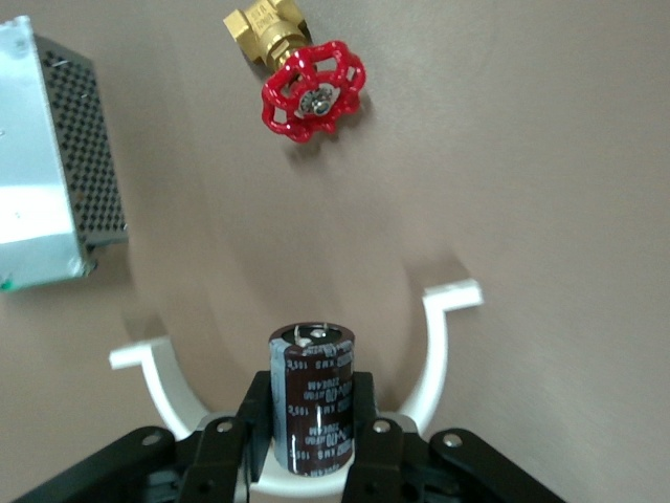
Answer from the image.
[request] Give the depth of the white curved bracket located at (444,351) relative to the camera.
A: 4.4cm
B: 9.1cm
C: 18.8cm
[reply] C
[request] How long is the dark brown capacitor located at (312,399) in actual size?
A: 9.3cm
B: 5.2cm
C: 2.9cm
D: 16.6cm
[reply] B
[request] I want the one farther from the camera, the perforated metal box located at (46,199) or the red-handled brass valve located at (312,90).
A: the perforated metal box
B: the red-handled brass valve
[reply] A
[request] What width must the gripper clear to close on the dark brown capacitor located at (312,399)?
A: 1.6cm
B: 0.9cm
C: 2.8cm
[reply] C
